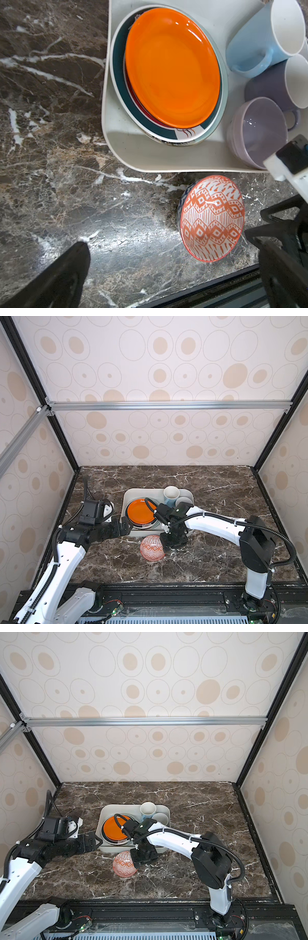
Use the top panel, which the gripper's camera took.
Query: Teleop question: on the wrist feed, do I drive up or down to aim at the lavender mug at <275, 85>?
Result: up
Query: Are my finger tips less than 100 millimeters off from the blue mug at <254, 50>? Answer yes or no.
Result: no
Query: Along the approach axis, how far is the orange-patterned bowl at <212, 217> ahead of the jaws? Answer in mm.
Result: 163
